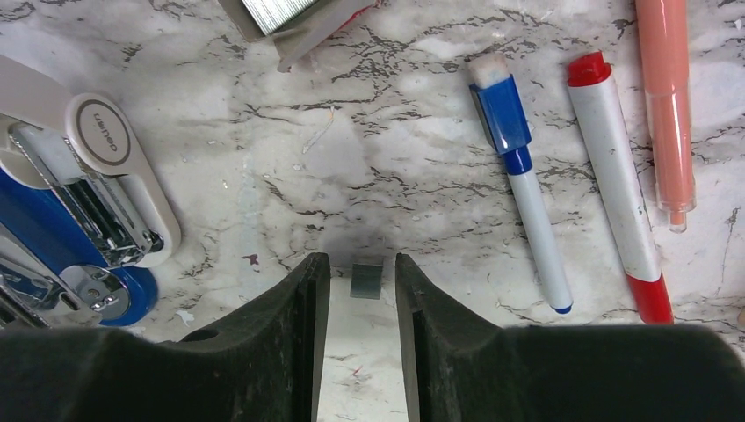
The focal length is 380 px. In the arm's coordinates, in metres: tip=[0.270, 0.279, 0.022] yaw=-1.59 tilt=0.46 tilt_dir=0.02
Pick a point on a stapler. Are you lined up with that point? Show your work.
Stapler: at (89, 226)
Going straight down, the gripper lands at: (362, 251)
Gap right in the image ≈ -0.093 m
Gap up in the image ≈ 0.021 m
Image right, in the arm's axes = (cos(yaw), sin(yaw)) = (cos(-1.59), sin(-1.59)) = (-0.019, -1.000)
Image up, in the arm's axes = (-sin(yaw), cos(yaw)) = (1.000, -0.019)
Move = gap right · image right + gap up · image up = -0.093 · (-0.019, -1.000) + 0.021 · (1.000, -0.019) = (0.023, 0.093) m
New position = tip + move = (0.270, 0.279) + (0.023, 0.093) = (0.293, 0.372) m
Distance to move = √(0.023² + 0.093²) = 0.096 m
Lined up (within 0.02 m)? 0.096 ≥ 0.02, so no
